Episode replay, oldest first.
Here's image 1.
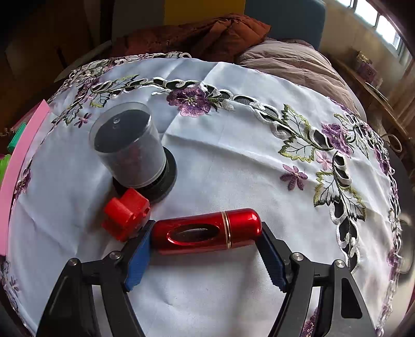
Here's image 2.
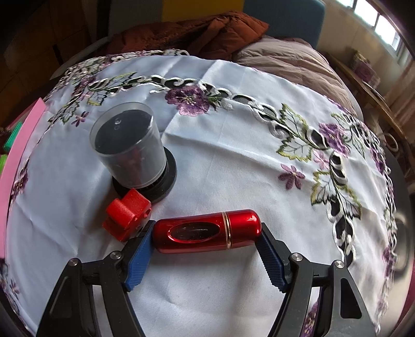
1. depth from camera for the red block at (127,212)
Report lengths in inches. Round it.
3
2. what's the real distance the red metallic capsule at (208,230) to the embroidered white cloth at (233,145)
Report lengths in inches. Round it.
3
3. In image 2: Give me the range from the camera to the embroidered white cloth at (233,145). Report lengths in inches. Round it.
6
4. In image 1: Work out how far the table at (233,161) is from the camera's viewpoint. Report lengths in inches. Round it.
6
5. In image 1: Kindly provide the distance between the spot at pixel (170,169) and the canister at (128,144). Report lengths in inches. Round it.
2
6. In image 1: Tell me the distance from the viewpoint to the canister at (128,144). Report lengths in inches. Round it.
3
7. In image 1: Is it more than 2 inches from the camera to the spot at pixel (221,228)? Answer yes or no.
Yes.
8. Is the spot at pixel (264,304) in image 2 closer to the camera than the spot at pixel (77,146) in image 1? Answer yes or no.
Yes.
